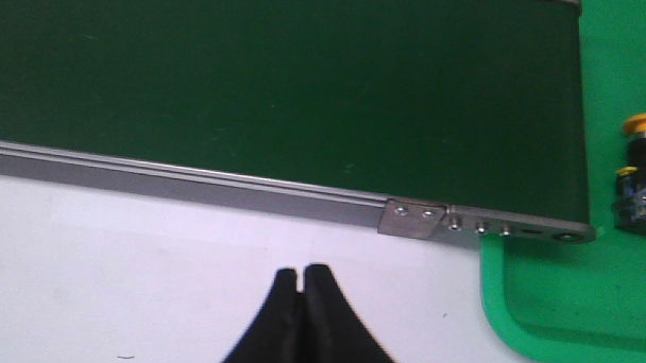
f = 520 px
How far does the bright green tray at (x=566, y=305) lie from the point of view of this shot, in inches? Return JSON.

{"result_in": 13.2}

Check: the bright green tray at (x=566, y=305) lies to the left of the end effector? Return JSON.

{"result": false}

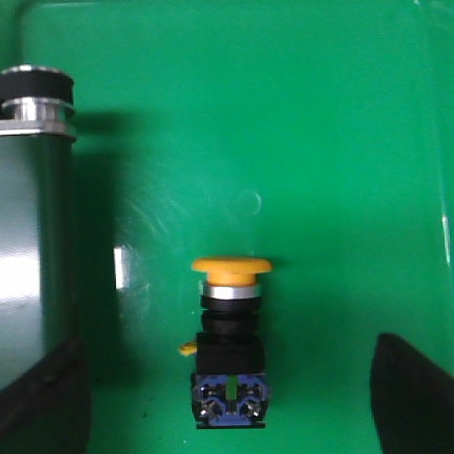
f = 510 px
How far does the bright green tray at (x=324, y=137) lie from the point of view of this shot, in inches? Return JSON.

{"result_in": 11.1}

Check: the bright green tray at (x=324, y=137) lies to the left of the end effector? Return JSON.

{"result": false}

